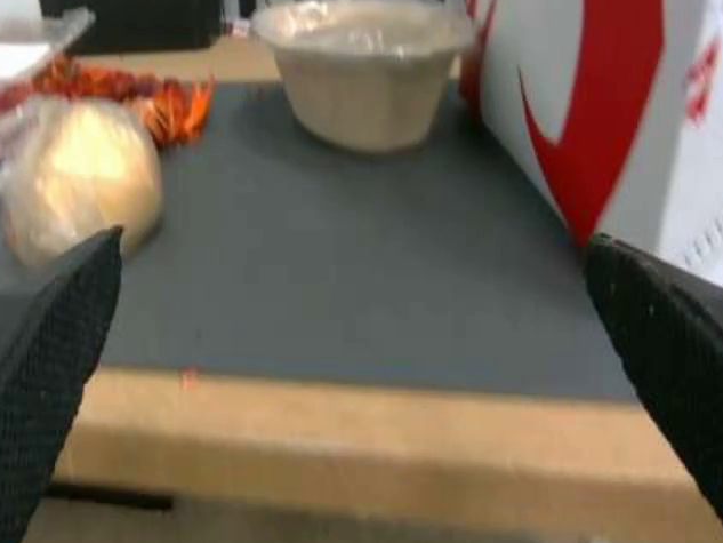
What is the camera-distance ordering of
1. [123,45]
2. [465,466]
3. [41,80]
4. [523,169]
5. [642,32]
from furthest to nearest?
1. [123,45]
2. [41,80]
3. [523,169]
4. [642,32]
5. [465,466]

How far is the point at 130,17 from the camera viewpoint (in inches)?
27.54

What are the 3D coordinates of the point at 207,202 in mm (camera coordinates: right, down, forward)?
(-97, -32, 336)

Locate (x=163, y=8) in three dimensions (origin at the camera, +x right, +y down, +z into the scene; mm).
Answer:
(-264, -263, 699)

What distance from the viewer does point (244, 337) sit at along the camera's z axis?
23.2cm

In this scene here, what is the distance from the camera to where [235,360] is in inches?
8.67

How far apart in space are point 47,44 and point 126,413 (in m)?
0.468

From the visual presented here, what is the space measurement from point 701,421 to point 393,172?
0.286m

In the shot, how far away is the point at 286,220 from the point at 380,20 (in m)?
0.199

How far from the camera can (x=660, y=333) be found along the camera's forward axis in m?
0.103

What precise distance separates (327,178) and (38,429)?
0.949 ft

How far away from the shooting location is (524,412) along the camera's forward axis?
0.655 ft

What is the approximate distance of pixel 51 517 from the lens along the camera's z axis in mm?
1126

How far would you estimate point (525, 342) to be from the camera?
22.8 centimetres

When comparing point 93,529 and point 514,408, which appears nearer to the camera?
point 514,408

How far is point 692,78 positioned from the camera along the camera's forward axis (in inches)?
7.80

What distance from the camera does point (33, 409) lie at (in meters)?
0.081

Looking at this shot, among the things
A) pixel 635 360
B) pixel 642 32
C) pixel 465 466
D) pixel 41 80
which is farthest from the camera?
pixel 41 80

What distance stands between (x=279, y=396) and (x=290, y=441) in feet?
0.067

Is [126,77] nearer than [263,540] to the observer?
Yes

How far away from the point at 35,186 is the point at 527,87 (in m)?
0.263

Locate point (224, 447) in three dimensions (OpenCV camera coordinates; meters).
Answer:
(-0.047, 0.045, 0.189)

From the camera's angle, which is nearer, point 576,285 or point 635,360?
point 635,360
